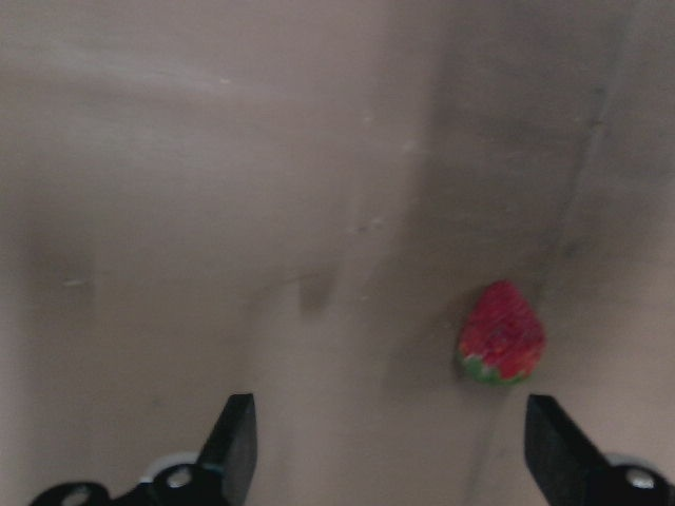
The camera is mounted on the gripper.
[INFO] the surface at 87,209 camera distance: 166 millimeters.
[INFO] point-to-point distance the surface at 557,281–the surface at 61,334: 193 millimeters.
[INFO] depth to the surface at 616,371: 226 millimeters.
